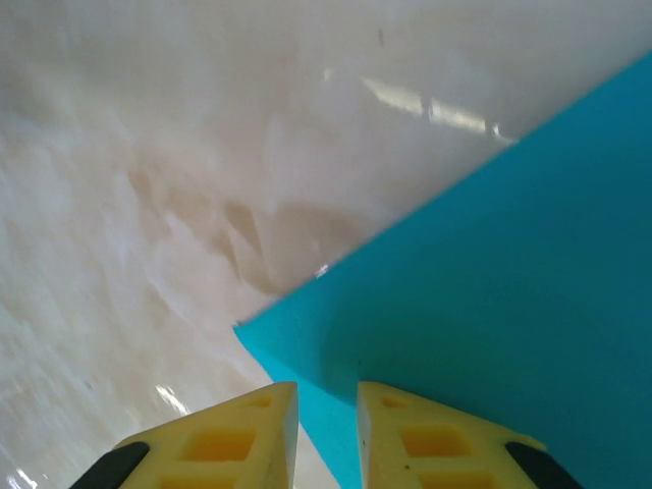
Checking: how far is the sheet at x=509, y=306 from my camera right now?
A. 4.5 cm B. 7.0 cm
B
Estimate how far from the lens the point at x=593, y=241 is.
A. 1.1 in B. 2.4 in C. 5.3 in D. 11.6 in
B
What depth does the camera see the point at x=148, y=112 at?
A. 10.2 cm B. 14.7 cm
A
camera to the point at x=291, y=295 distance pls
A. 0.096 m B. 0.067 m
A
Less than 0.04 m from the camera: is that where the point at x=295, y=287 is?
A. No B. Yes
A
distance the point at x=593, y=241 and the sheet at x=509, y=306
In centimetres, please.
1.7 cm
